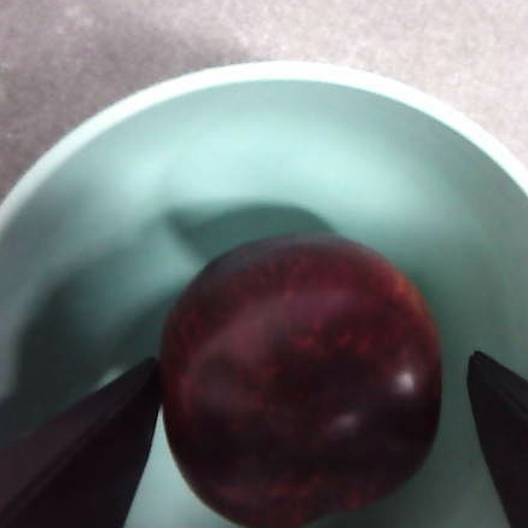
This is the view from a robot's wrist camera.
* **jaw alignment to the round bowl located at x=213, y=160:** Left 26 mm and up 42 mm
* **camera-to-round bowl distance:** 132 mm
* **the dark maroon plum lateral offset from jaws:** Left 4 mm
